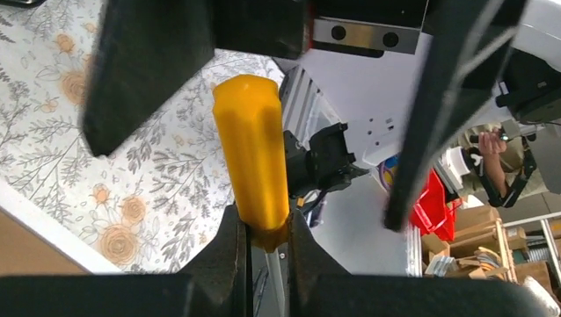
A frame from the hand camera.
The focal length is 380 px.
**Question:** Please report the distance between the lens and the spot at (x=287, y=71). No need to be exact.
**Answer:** The depth is 840 mm.

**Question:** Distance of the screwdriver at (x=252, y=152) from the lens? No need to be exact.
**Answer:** I'd estimate 94 mm.

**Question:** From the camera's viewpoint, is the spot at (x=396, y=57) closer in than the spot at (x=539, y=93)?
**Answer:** No

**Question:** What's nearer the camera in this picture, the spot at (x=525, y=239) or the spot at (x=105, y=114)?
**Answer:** The nearer one is the spot at (x=105, y=114).

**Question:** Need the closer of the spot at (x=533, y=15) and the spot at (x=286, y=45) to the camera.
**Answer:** Should be the spot at (x=286, y=45).

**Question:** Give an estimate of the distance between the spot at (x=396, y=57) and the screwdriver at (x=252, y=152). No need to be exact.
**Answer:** I get 769 mm.

